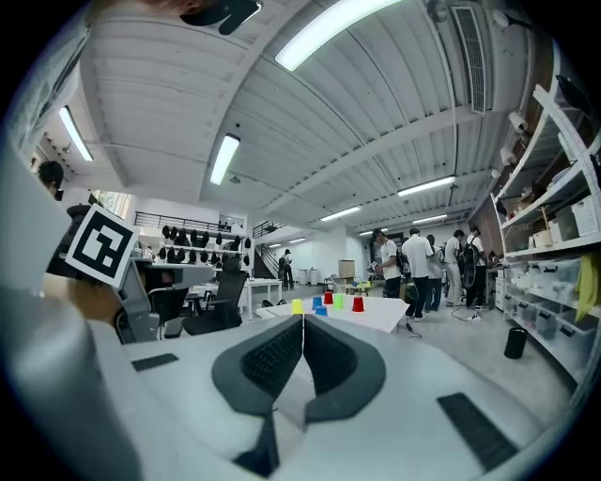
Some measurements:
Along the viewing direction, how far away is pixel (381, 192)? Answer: It's 3.28 m away.
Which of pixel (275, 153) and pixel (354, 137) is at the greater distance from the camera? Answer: Pixel (275, 153) is the farther one.
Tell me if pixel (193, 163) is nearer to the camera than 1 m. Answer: no
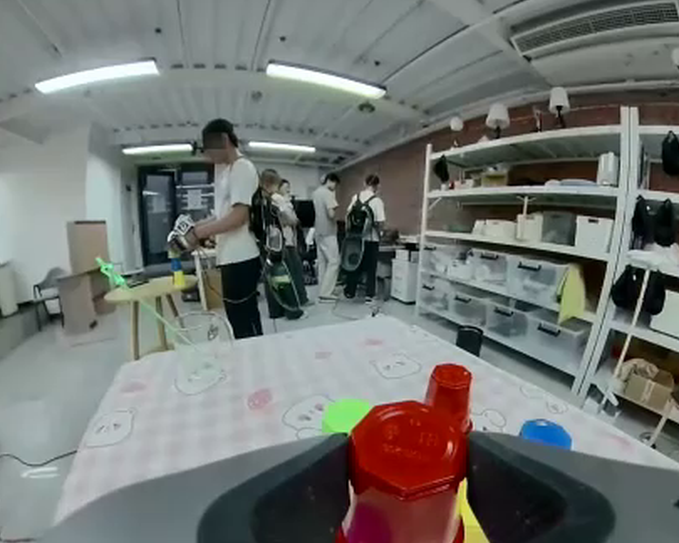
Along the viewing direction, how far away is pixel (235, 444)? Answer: It's 0.26 m away.
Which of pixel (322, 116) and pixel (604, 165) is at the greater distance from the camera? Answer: Pixel (322, 116) is the farther one.
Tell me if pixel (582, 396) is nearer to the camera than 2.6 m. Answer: yes
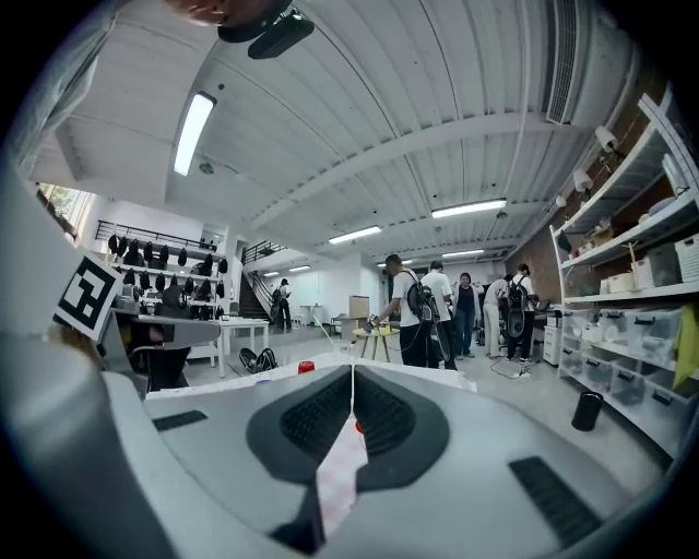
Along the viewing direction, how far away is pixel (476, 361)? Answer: It's 2.33 m away.
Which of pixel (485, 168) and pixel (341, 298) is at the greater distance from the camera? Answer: Pixel (341, 298) is the farther one.
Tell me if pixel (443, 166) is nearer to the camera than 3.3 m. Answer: yes
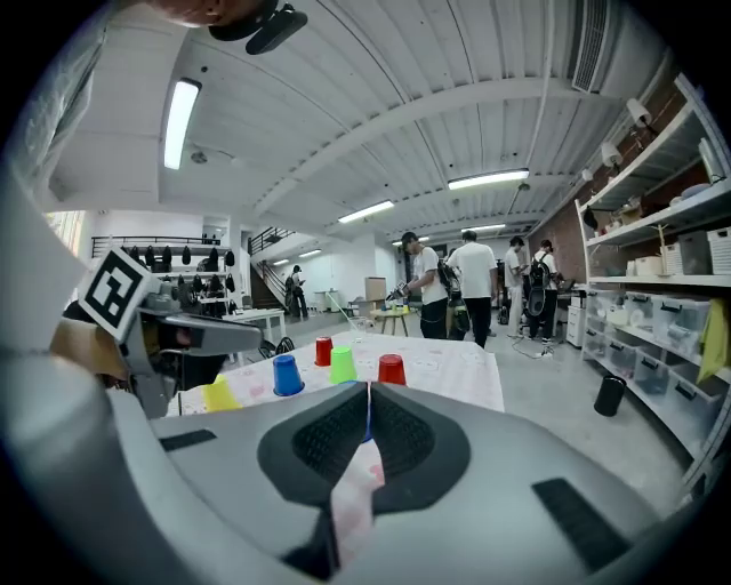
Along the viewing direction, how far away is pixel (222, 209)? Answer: It's 2.47 m away.
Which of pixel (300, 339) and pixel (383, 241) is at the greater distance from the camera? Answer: Pixel (383, 241) is the farther one.
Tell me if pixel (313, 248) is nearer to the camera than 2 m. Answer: no
